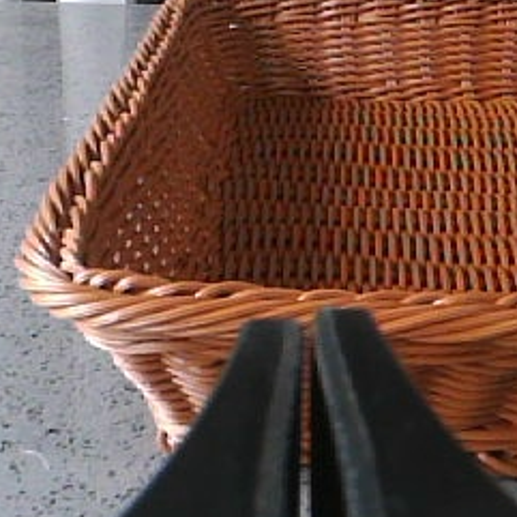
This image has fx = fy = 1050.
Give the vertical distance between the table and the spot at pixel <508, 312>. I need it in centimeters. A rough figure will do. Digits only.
7
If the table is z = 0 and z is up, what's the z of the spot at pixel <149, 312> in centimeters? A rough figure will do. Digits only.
7
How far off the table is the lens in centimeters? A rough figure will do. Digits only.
20
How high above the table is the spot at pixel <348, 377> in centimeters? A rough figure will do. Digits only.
14
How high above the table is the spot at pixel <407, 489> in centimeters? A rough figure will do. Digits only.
15
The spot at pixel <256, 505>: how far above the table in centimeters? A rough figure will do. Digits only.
14
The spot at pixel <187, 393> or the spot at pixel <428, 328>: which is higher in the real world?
spot at pixel <428, 328>
